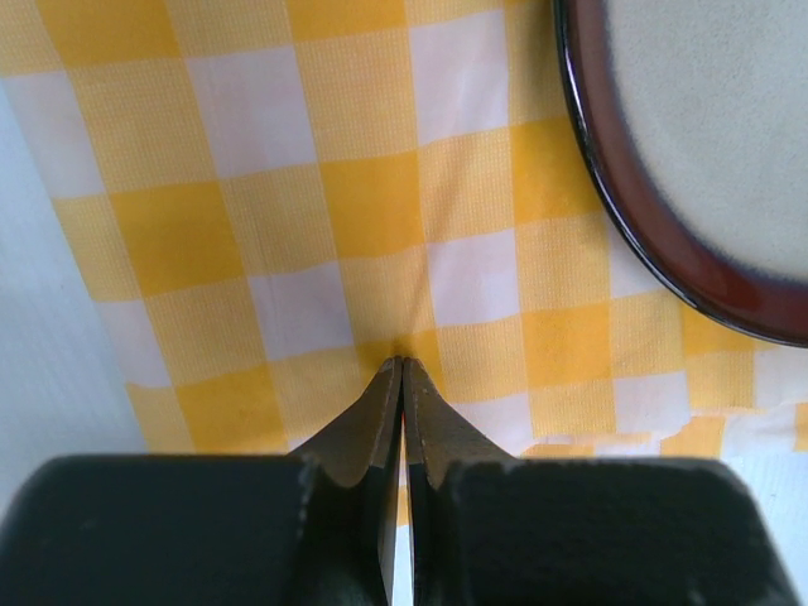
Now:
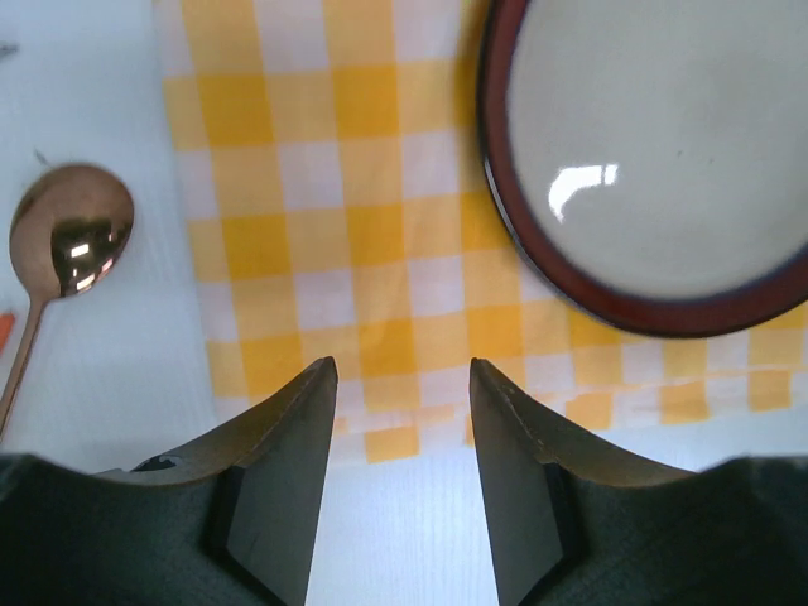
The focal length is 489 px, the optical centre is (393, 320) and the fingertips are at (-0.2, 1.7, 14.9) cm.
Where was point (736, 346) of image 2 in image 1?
out of view
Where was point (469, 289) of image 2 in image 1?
[527, 282]
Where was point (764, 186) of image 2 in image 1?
out of view
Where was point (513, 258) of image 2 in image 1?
[601, 229]
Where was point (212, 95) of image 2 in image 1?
out of view
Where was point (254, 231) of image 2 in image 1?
[170, 214]
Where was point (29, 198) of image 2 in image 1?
out of view
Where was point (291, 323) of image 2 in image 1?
[251, 353]
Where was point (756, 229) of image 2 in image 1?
out of view
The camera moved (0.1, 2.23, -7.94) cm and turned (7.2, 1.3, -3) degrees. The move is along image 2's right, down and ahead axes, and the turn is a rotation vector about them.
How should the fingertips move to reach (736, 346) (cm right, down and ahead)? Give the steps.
In image 1: out of view, so can't triangulate
Depth by eye ≈ 23.8 cm
Right of the camera ≈ 17.3 cm
Down from the camera ≈ 1.2 cm
From the fingertips = (right, down, depth) - fingertips = (17.3, 1.2, 23.8) - (-0.2, 1.7, 14.9) = (17.5, -0.5, 8.9) cm
Between the fingers? no
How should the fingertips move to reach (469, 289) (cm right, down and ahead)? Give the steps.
In image 1: (527, 282)
Lens distortion: small
With the camera's turn undone = (527, 282) rotated by (-7.2, -1.3, 3) degrees = (515, 350)
Shift in y = 350 - 289 = 61 px
Pixels from centre = 350 - 320 = 30 px
Depth = (focal length * move down - pixels from centre * move ahead) / shift = (489 * 2.23 - 30 * (-7.94)) / 61 = (1090.47 - (-238.2)) / 61 = 1328.67 / 61 = 21.8 cm
Right of the camera = (x - centre x) * depth / focal length = (469 - 393) * 21.8 / 489 = 3.4 cm
Down from the camera = (y - centre y) * depth / focal length = (289 - 320) * 21.8 / 489 = -1.4 cm
From the fingertips = (right, down, depth) - fingertips = (3.4, -1.4, 21.8) - (-0.2, 1.7, 14.9) = (3.6, -3.1, 6.9) cm
Between the fingers? no
